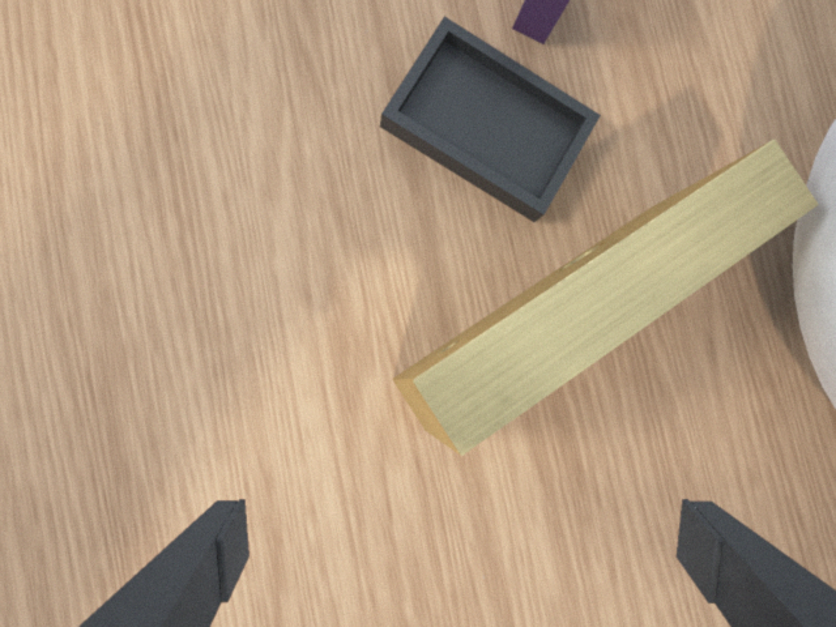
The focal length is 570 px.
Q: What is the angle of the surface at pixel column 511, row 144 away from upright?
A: 90°
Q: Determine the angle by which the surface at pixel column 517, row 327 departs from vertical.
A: 90°
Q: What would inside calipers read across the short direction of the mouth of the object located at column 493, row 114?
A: 4.3 cm
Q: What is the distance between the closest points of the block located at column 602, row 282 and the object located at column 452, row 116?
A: 2.3 cm
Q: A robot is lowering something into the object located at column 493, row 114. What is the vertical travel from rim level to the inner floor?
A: 0.8 cm
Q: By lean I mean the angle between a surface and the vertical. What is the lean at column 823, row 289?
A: 15°
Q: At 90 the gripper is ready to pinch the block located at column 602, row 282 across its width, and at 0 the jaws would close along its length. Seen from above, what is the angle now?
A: 33°
